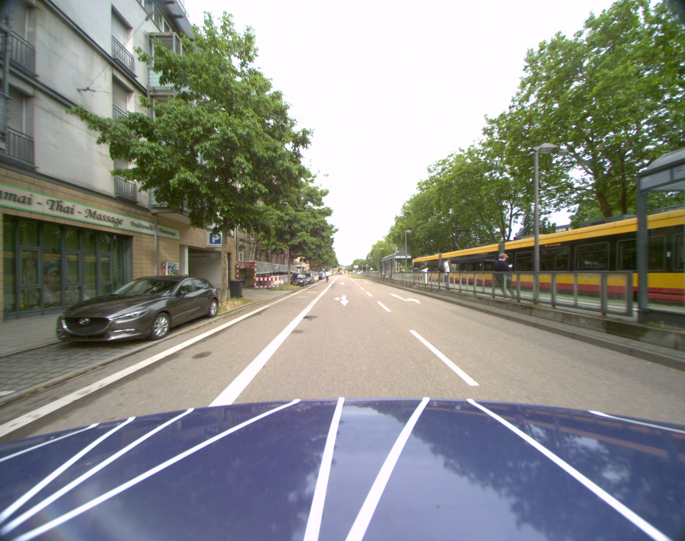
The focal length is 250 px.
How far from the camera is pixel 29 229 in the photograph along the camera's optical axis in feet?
26.2

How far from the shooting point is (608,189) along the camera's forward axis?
18.4 m

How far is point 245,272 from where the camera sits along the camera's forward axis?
23.4 metres

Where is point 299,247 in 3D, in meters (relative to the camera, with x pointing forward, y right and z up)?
(23.13, -4.00, 2.15)

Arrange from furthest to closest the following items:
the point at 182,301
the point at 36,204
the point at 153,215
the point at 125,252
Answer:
the point at 153,215 > the point at 125,252 > the point at 36,204 > the point at 182,301

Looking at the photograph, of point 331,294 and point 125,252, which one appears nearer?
point 125,252

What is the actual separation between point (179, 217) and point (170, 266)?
8.37 feet

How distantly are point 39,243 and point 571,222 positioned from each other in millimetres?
60165

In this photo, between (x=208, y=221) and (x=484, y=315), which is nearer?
(x=484, y=315)

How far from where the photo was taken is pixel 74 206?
8443 millimetres

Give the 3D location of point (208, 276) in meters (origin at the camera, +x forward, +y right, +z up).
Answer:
(20.47, -10.97, -0.51)

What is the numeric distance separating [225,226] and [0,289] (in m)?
6.33

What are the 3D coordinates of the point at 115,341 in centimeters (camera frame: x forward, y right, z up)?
(495, -451, -140)

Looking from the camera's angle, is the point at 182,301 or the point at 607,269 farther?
the point at 607,269

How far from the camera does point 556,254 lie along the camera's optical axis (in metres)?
14.0

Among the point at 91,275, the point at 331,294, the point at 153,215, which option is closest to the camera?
the point at 91,275

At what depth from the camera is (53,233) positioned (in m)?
8.70

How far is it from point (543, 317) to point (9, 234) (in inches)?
586

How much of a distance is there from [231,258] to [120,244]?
9438mm

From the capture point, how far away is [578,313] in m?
6.76

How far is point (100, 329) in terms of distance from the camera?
4567 mm

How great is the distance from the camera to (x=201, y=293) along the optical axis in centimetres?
803

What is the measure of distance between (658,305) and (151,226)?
20622 mm
